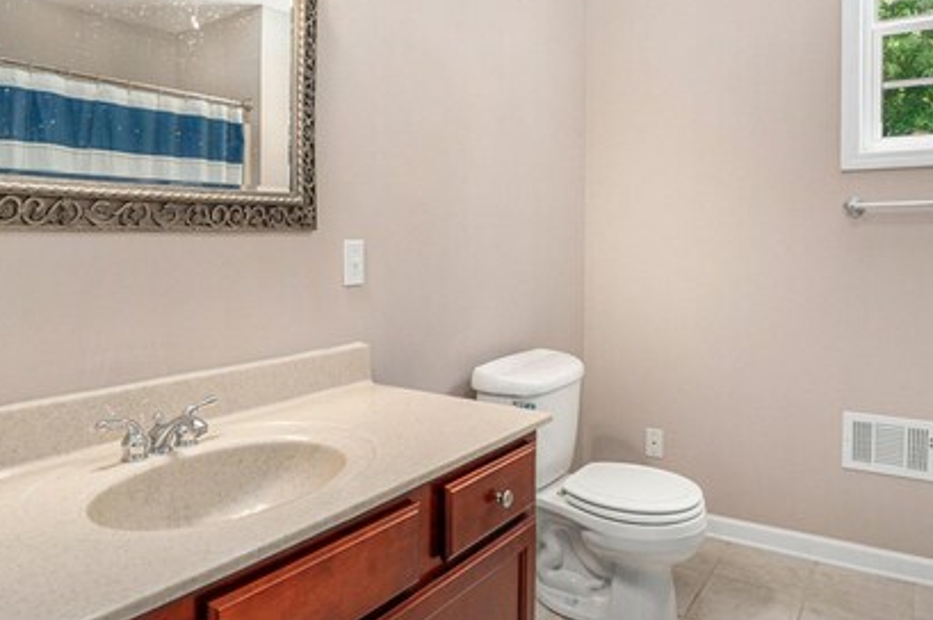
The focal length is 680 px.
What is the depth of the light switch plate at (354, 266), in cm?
185.3
